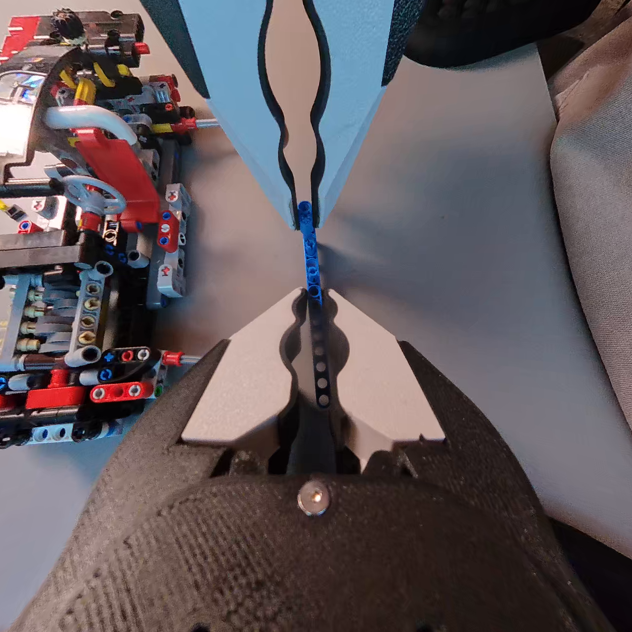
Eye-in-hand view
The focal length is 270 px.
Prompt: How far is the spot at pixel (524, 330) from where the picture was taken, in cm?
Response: Roughly 15.2 centimetres.

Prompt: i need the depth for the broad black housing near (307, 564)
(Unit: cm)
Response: I'd estimate 4.2 centimetres.

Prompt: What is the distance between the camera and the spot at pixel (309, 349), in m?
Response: Approximately 0.151 metres.

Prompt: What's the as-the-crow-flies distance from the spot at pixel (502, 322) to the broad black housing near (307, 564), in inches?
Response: About 6.3 inches.

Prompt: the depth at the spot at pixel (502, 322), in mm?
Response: Roughly 153 millimetres.

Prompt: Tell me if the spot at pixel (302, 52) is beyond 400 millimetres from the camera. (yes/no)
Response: no

